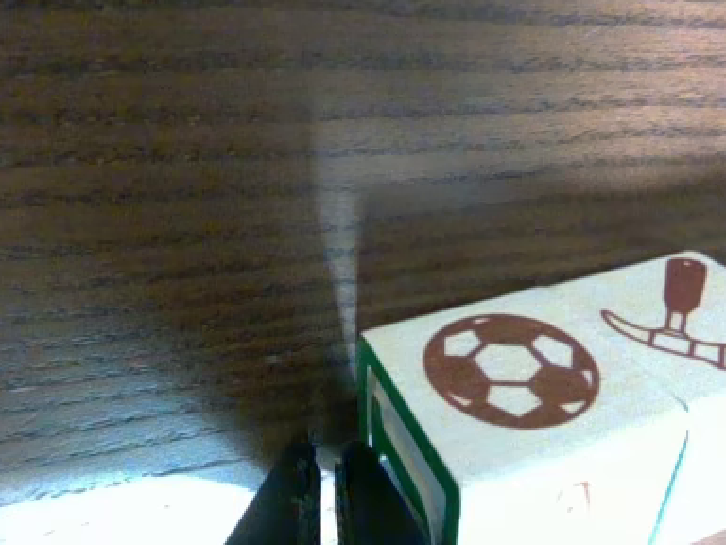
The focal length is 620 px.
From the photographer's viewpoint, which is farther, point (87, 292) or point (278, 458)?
point (278, 458)

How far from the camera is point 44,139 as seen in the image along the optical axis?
0.059 m

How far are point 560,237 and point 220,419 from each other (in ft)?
0.185

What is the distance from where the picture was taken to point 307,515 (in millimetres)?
74

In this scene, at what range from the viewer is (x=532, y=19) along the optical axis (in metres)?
0.074

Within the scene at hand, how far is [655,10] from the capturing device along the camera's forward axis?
8.0 cm

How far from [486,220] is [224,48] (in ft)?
0.141

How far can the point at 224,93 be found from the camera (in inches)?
2.50

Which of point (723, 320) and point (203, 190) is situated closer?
point (203, 190)

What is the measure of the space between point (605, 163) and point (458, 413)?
0.140 ft

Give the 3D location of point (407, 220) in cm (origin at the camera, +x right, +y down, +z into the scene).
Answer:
(0.6, -0.7, 8.1)

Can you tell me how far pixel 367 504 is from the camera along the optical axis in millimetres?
72

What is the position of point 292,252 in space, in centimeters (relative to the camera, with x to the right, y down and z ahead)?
(-0.9, -0.3, 7.6)

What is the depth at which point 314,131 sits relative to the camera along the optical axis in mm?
70

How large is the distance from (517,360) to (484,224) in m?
0.019

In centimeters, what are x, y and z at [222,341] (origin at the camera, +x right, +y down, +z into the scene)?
(-1.8, 0.9, 7.9)

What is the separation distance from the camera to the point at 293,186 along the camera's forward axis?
0.072 meters

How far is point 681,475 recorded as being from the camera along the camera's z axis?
0.082 meters

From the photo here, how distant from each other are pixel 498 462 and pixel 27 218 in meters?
0.057
